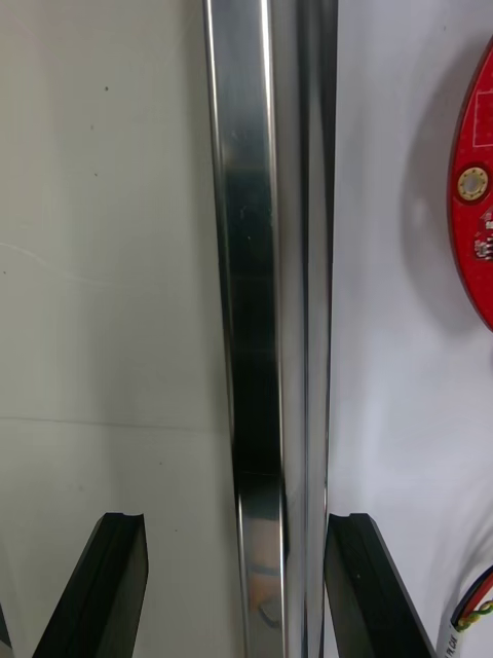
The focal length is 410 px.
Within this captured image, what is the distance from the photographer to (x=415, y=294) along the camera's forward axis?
0.329 ft

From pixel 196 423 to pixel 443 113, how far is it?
0.326 feet

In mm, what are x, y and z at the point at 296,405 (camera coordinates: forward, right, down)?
(87, 13, 16)

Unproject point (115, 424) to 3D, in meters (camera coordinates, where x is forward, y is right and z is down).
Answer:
(0.124, -0.037, 0.029)

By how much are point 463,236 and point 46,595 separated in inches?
7.21

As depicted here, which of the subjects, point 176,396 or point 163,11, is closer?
point 163,11

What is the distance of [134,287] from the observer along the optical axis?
4.28 inches

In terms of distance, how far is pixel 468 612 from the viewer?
0.13 m

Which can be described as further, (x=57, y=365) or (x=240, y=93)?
(x=57, y=365)

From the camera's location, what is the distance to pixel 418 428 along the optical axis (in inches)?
4.39

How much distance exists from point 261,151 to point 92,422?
0.10 meters

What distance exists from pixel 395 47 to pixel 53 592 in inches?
7.91

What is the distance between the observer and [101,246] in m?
0.11

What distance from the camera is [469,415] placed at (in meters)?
0.11

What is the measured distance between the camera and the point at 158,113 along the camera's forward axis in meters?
0.09

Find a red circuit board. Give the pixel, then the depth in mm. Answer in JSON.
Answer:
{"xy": [475, 195], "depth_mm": 78}

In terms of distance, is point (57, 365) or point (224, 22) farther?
point (57, 365)

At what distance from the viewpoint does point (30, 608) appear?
15.6 centimetres

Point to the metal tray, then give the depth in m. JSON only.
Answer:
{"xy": [262, 256], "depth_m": 0.073}
